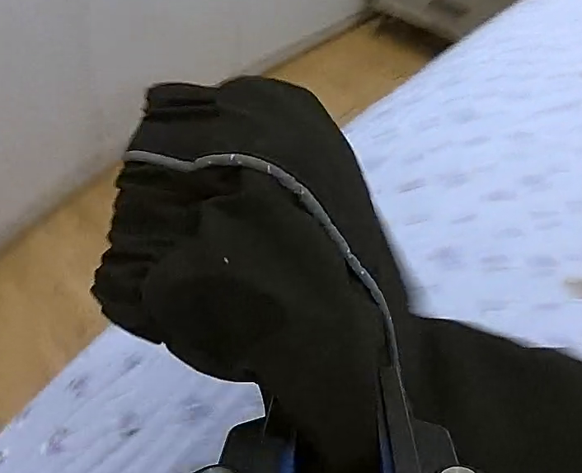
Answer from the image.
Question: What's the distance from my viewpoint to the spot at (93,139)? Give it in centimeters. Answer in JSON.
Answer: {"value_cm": 97.3}

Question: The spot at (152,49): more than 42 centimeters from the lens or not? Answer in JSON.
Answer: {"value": true}

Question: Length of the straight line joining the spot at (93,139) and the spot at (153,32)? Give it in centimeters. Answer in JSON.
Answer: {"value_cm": 24.6}

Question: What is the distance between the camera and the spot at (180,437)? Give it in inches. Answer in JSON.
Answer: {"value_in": 8.7}

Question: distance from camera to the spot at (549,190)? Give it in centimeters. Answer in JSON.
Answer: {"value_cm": 35.0}

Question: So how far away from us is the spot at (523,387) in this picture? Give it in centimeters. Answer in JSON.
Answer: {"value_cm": 18.6}

